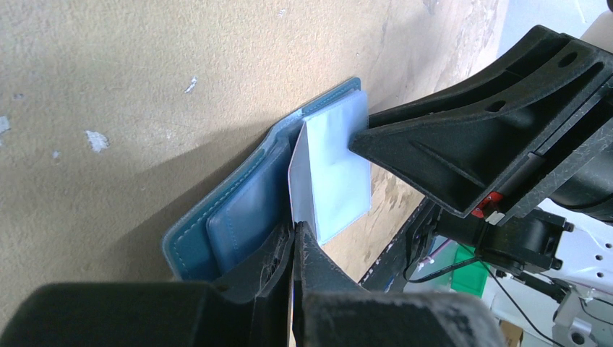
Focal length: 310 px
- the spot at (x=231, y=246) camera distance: 5 in
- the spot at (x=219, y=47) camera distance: 5 in
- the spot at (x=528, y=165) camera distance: 7 in
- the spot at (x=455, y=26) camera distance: 13 in
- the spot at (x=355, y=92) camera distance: 8 in
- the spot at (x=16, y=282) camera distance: 4 in
